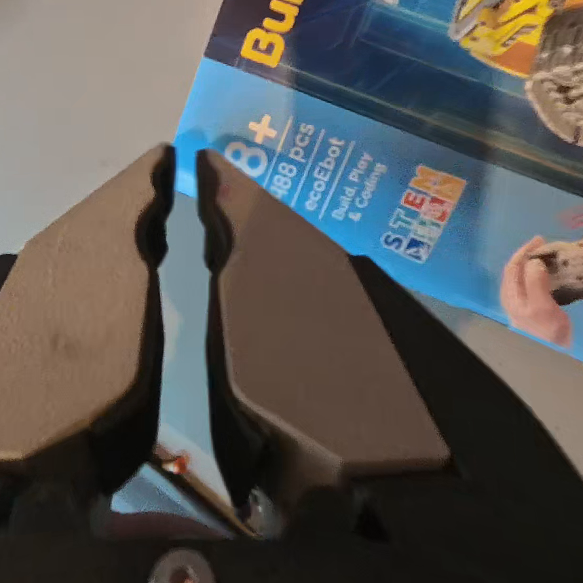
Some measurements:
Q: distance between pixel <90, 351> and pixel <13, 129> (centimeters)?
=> approx. 12.4 centimeters
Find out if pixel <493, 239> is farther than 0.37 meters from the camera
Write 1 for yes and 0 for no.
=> 0
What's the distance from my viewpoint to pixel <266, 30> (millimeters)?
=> approx. 139 millimeters
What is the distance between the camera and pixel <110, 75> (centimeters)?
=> approx. 15.2 centimeters
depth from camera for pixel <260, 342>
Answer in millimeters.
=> approx. 82 millimeters
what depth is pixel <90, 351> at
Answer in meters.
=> approx. 0.076 meters
